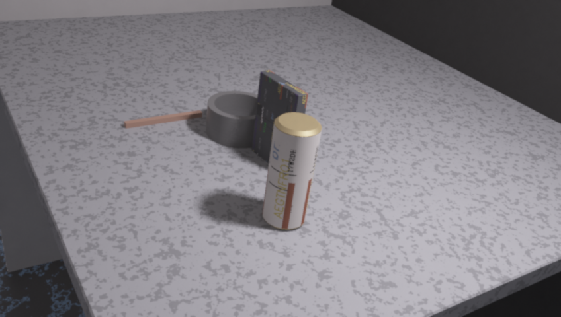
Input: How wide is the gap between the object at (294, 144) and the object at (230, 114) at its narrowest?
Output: 145 millimetres.
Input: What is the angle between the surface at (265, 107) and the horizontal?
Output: 90 deg.
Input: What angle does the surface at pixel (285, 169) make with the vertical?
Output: 0 deg.
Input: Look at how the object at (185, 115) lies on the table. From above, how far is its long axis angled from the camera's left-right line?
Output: 32 deg.
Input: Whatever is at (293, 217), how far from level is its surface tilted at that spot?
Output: 90 deg.
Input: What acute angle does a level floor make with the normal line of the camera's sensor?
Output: 30 deg.
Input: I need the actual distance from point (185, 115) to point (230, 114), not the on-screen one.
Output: 102 millimetres.
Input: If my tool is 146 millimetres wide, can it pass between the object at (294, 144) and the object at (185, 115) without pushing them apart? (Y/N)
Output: Y.
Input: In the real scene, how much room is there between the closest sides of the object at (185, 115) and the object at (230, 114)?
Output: 22 millimetres.
